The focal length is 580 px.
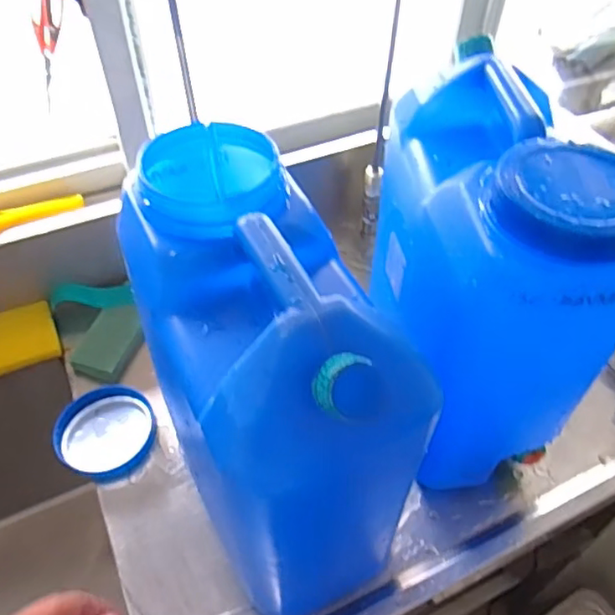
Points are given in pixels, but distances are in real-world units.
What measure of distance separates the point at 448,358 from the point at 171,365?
250 millimetres

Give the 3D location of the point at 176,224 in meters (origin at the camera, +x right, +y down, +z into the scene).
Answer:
(-0.101, -0.064, 0.452)

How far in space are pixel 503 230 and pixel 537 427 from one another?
0.856ft

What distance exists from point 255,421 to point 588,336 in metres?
0.303

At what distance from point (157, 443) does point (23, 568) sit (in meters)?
0.657

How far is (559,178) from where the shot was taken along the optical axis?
443mm

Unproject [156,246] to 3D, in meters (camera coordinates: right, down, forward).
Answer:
(-0.119, -0.048, 0.459)

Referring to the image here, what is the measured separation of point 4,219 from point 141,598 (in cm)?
53.3

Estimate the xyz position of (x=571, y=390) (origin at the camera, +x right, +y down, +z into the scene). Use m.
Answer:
(0.251, 0.079, 0.549)

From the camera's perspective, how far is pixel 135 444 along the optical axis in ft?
2.462

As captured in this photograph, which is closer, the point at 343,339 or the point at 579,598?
the point at 343,339

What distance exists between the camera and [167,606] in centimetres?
62.8

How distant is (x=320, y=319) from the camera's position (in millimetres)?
356

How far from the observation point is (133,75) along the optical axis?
29.79 inches

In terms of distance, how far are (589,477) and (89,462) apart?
0.629 m

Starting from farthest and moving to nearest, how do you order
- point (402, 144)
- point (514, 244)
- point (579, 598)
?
point (579, 598) → point (402, 144) → point (514, 244)

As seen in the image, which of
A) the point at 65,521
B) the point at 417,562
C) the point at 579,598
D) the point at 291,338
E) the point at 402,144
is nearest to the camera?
the point at 291,338

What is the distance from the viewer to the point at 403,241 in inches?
22.78

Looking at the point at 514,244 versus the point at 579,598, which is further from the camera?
the point at 579,598

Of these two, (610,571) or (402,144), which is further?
(610,571)

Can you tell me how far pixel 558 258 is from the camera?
1.368ft

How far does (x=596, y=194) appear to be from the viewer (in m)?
0.429

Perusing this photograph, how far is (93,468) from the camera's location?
0.726 meters
